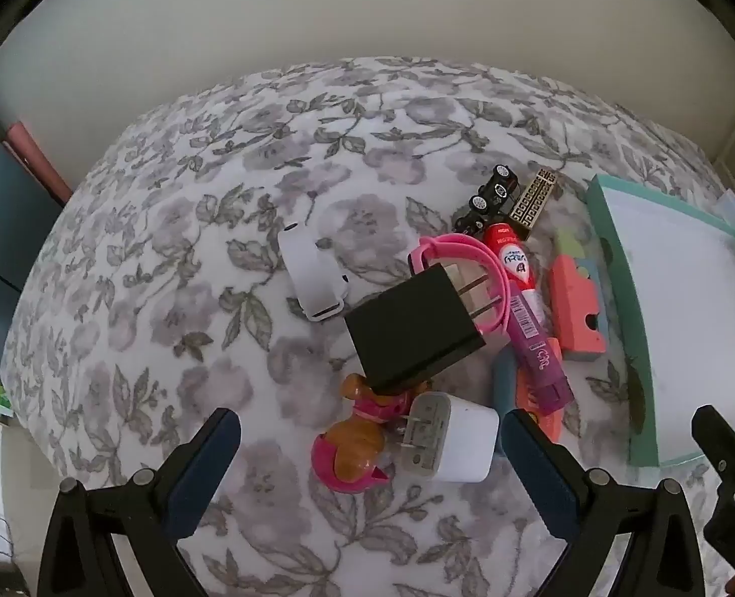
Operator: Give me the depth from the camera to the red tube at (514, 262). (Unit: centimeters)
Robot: 18.2 cm, roughly.
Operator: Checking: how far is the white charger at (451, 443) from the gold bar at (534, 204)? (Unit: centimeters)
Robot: I'd say 18.7 cm.
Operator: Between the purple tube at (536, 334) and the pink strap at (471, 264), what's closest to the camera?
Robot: Should be the purple tube.
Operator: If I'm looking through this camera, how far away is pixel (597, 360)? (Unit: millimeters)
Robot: 163 mm from the camera.
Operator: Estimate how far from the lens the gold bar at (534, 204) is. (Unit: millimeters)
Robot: The depth is 207 mm.
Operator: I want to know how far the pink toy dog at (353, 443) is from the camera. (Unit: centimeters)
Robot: 13.0 cm from the camera.
